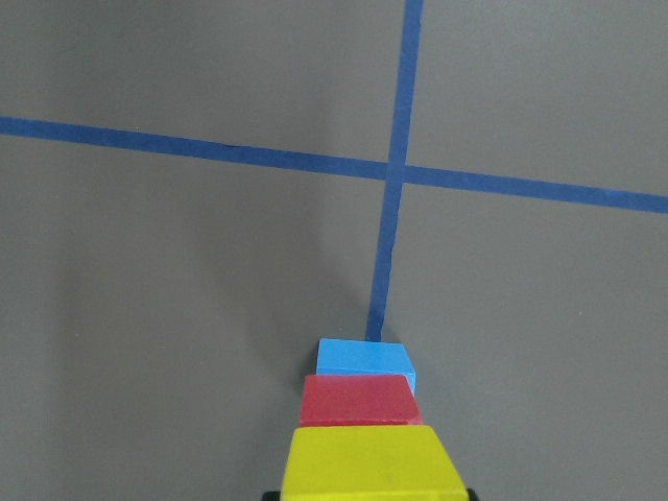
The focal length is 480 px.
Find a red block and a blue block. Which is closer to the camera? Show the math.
Red block: pixel (337, 401), depth ≈ 20.7 cm
Blue block: pixel (341, 357), depth ≈ 26.3 cm
Comparison: 20.7 < 26.3
Closer: red block
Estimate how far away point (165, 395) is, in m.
0.293
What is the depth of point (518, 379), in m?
0.293
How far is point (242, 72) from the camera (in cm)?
27.0
